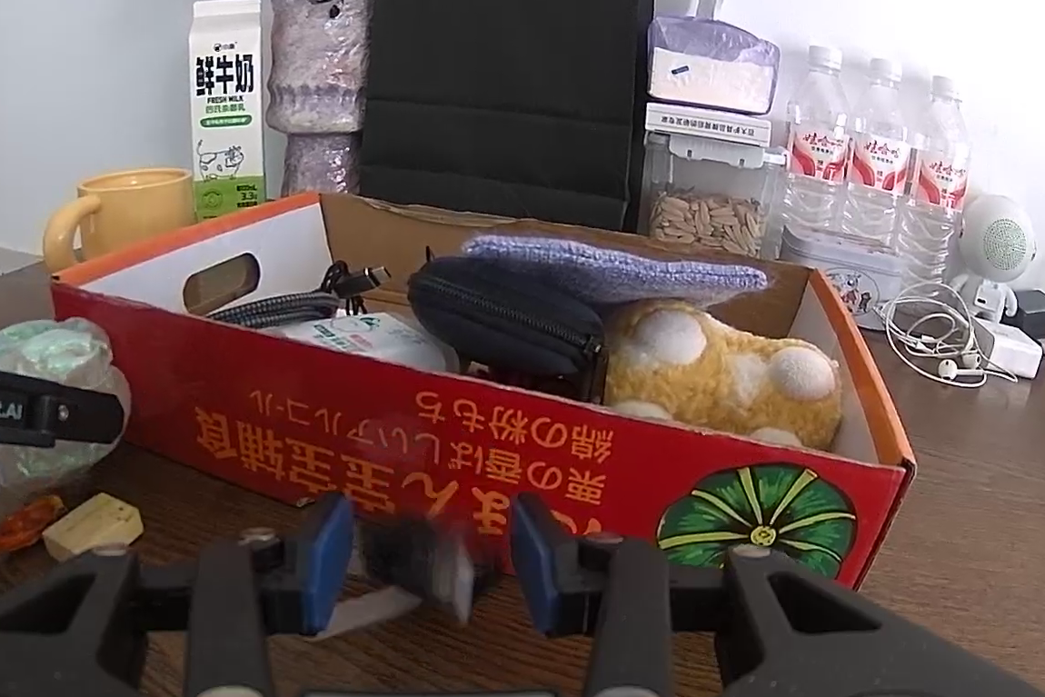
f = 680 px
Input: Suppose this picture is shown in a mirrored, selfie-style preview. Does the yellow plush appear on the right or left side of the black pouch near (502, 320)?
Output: Left.
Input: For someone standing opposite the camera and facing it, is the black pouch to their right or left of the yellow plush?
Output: Right.
